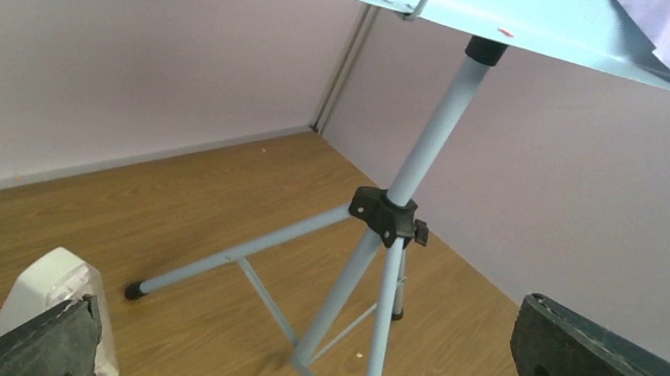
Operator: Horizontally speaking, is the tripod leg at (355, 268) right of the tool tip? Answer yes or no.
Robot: yes
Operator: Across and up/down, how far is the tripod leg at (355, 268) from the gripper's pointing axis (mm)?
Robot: right 50 millimetres, down 201 millimetres
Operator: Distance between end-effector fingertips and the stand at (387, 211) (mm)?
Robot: around 294 millimetres
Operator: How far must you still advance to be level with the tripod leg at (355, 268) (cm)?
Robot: around 26.7 centimetres
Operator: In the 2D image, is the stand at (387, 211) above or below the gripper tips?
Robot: above
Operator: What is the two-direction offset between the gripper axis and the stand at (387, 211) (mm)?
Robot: right 71 millimetres, down 132 millimetres
